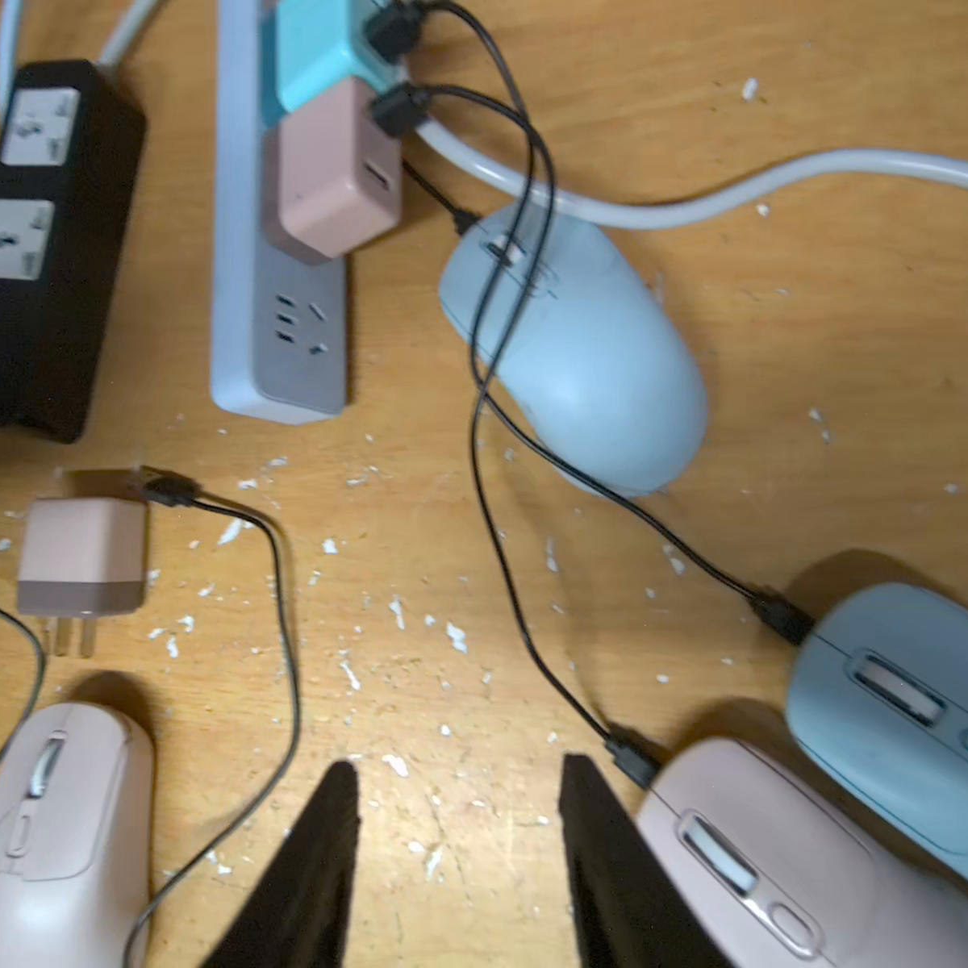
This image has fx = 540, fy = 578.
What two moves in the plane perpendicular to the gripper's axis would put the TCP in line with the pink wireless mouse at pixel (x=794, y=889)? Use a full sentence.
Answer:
The gripper should go 8.8 cm to the right and 6.9 cm down.
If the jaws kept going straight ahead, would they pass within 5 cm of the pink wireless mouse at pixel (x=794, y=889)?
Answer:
no
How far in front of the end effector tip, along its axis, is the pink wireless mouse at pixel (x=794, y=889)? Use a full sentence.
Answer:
Measured along the approach axis, the fingertips are short of the pink wireless mouse at pixel (x=794, y=889) by 2.3 cm.
